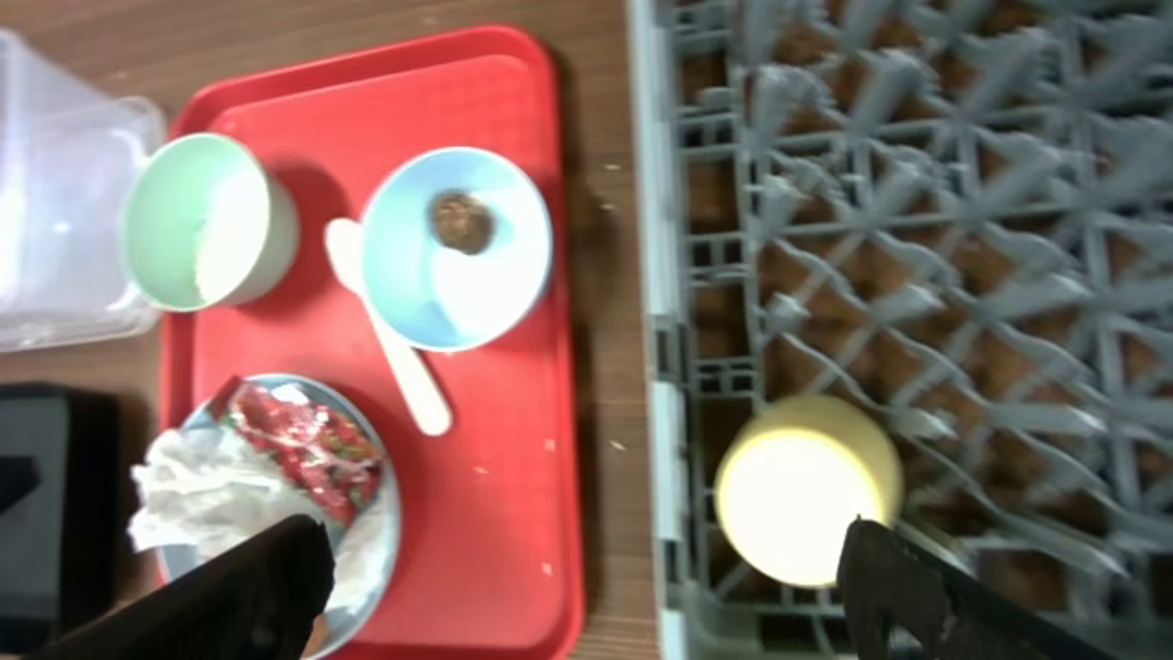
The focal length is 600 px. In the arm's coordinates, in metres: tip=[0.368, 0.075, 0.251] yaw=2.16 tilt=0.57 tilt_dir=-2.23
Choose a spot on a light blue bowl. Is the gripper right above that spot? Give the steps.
Light blue bowl: at (453, 296)
Spot straight below the gripper: (656, 454)
Gap right in the picture ≈ -0.138 m
Gap up in the picture ≈ 0.087 m
Picture right, in the arm's axes = (cos(yaw), sin(yaw)) = (cos(2.16), sin(2.16)) = (-0.556, 0.831)
Picture up, in the arm's axes = (-sin(yaw), cos(yaw)) = (-0.831, -0.556)
Move = gap right × picture right + gap up × picture up = -0.138 × (-0.556, 0.831) + 0.087 × (-0.831, -0.556) = (0.004, -0.163) m
Target = tip + move = (0.368, 0.075) + (0.004, -0.163) = (0.372, -0.088) m
Length of the move = √(0.004² + (-0.163)²) = 0.163 m
Lined up (within 0.02 m)? 0.163 ≥ 0.02, so no
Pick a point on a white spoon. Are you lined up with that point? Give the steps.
White spoon: at (343, 230)
Spot straight below the gripper: (656, 454)
Gap right in the picture ≈ -0.216 m
Gap up in the picture ≈ 0.134 m
Picture right, in the arm's axes = (cos(yaw), sin(yaw)) = (cos(2.16), sin(2.16)) = (-0.556, 0.831)
Picture up, in the arm's axes = (-sin(yaw), cos(yaw)) = (-0.831, -0.556)
Move = gap right × picture right + gap up × picture up = -0.216 × (-0.556, 0.831) + 0.134 × (-0.831, -0.556) = (0.009, -0.254) m
Target = tip + move = (0.368, 0.075) + (0.009, -0.254) = (0.377, -0.179) m
Length of the move = √(0.009² + (-0.254)²) = 0.254 m
Lined up (within 0.02 m)? 0.254 ≥ 0.02, so no
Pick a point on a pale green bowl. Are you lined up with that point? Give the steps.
Pale green bowl: at (206, 182)
Spot straight below the gripper: (656, 454)
Gap right in the picture ≈ -0.322 m
Gap up in the picture ≈ 0.170 m
Picture right, in the arm's axes = (cos(yaw), sin(yaw)) = (cos(2.16), sin(2.16)) = (-0.556, 0.831)
Picture up, in the arm's axes = (-sin(yaw), cos(yaw)) = (-0.831, -0.556)
Move = gap right × picture right + gap up × picture up = -0.322 × (-0.556, 0.831) + 0.170 × (-0.831, -0.556) = (0.038, -0.362) m
Target = tip + move = (0.368, 0.075) + (0.038, -0.362) = (0.406, -0.287) m
Length of the move = √(0.038² + (-0.362)²) = 0.364 m
Lined up (within 0.02 m)? 0.364 ≥ 0.02, so no
